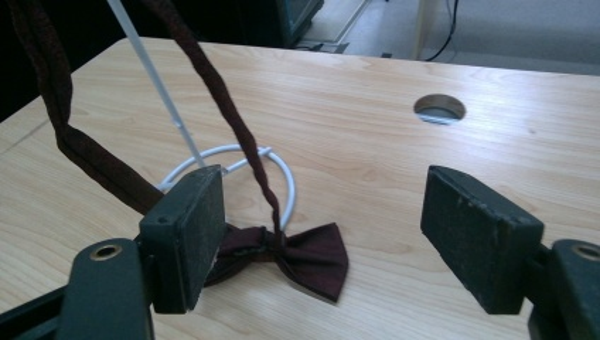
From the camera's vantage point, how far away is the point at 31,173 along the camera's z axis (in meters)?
0.35

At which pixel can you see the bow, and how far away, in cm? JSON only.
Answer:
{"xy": [297, 258], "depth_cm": 21.8}

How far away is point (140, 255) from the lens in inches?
2.56

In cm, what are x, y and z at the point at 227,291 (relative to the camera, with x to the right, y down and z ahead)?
(-5.3, 8.9, 22.4)

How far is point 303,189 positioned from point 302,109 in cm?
10.9

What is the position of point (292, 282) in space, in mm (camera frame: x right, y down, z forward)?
(-5, 81, 221)

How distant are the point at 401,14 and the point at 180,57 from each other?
176.1cm

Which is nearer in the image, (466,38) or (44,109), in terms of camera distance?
(44,109)

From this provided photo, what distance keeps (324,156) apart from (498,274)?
229mm

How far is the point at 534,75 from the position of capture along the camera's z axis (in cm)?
32.6

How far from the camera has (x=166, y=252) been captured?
67 mm

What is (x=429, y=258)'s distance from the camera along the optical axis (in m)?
0.22

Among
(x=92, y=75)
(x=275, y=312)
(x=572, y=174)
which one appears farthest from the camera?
(x=92, y=75)

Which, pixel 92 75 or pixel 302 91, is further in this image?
pixel 92 75

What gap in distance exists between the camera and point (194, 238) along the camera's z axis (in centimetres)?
7.5

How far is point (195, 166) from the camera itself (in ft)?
1.02

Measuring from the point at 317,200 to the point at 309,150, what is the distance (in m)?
0.06

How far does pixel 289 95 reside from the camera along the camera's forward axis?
14.28 inches
